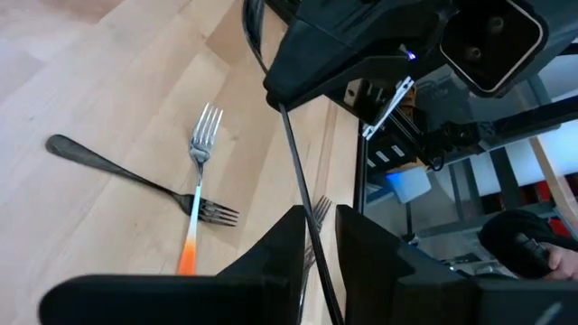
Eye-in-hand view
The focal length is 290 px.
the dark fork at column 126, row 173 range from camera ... 26 centimeters
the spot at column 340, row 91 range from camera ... 22 centimeters
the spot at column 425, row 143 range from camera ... 77 centimeters
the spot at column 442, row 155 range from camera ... 77 centimeters
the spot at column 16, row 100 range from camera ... 23 centimeters
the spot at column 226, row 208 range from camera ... 32 centimeters
